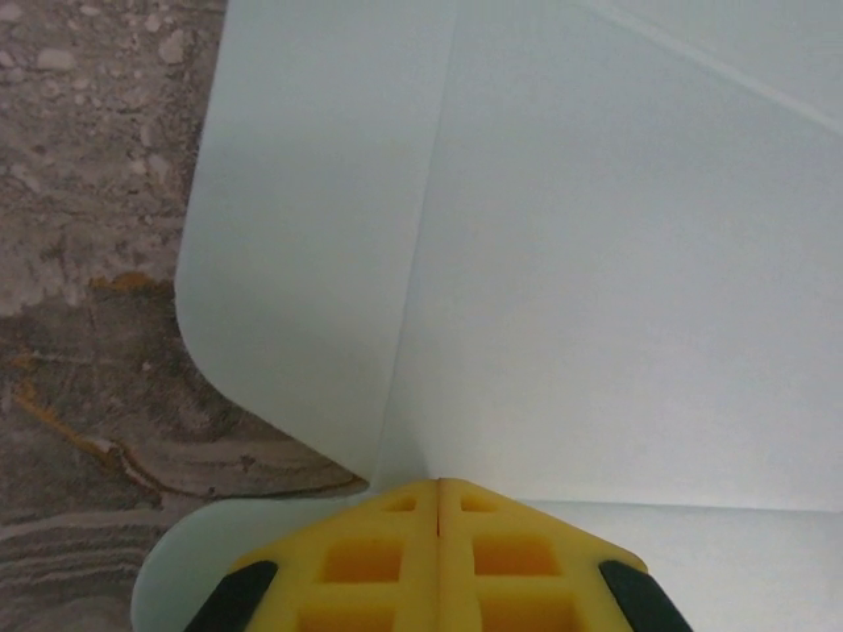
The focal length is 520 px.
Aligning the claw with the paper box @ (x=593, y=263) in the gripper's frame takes 33 mm right and 34 mm up.
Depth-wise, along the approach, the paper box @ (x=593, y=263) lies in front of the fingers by 36 mm.
